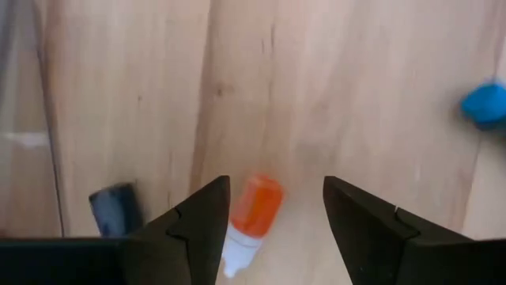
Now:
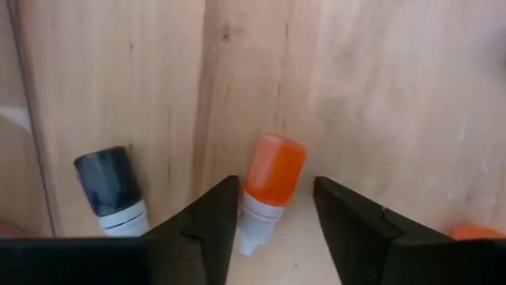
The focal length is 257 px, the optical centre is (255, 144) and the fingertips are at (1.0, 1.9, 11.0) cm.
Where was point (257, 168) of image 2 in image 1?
[242, 205]
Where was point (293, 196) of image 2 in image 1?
[271, 229]
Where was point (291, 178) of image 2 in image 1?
[270, 214]
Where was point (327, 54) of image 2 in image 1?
[305, 108]
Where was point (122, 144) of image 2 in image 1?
[129, 180]
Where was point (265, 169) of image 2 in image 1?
[248, 206]
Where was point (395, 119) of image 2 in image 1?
[361, 163]
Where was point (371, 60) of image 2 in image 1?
[342, 114]
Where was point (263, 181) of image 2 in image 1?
[247, 215]
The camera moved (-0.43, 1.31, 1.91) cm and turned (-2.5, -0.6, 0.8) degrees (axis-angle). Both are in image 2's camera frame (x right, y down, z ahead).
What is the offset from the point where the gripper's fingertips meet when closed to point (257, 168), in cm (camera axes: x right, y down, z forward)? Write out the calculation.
In image 1: (242, 205)
Lens distortion: small
Without the rotation = (242, 205) rotated by (2.5, 0.6, -0.8) degrees = (246, 193)
Parallax in y = 193 - 168 = 25 px
Pixels from centre = 193 - 144 = 49 px
Depth = (focal length · move down - pixels from centre · move ahead) / parallax = (257 · 1.31 - 49 · 1.91) / 25 = (336.67 - 93.59) / 25 = 243.08 / 25 = 9.7 cm
Right of the camera = (x - centre x) · depth / focal length = (257 - 255) · 9.7 / 257 = 0.1 cm
Down from the camera = (y - centre y) · depth / focal length = (168 - 144) · 9.7 / 257 = 0.9 cm
From the fingertips = (right, down, depth) - fingertips = (0.1, 0.9, 9.7) - (1.0, 1.9, 11.0) = (-0.9, -1.0, -1.3) cm
Between the fingers? maybe
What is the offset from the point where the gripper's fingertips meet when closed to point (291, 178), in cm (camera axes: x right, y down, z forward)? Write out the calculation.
In image 1: (270, 214)
Lens distortion: small
Without the rotation = (270, 214) rotated by (2.5, 0.6, -0.8) degrees = (273, 202)
Parallax in y = 202 - 178 = 24 px
Pixels from centre = 202 - 144 = 58 px
Depth = (focal length · move down - pixels from centre · move ahead) / parallax = (257 · 1.31 - 58 · 1.91) / 24 = (336.67 - 110.78) / 24 = 225.89 / 24 = 9.4 cm
Right of the camera = (x - centre x) · depth / focal length = (291 - 255) · 9.4 / 257 = 1.3 cm
Down from the camera = (y - centre y) · depth / focal length = (178 - 144) · 9.4 / 257 = 1.2 cm
From the fingertips = (right, down, depth) - fingertips = (1.3, 1.2, 9.4) - (1.0, 1.9, 11.0) = (0.3, -0.7, -1.6) cm
Between the fingers? maybe
